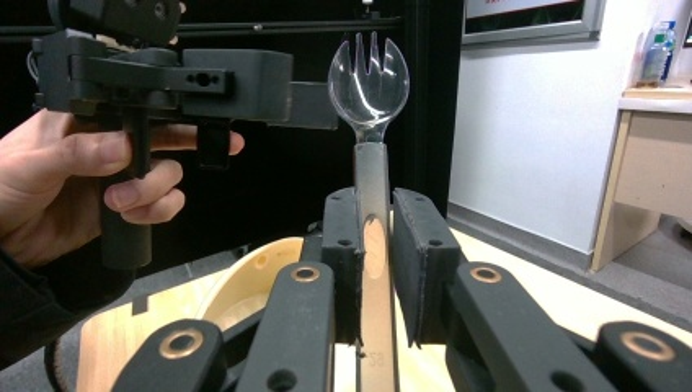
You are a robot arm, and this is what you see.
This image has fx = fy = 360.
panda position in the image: Not in this picture.
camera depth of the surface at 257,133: 1.38 metres.
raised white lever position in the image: Not in the image.
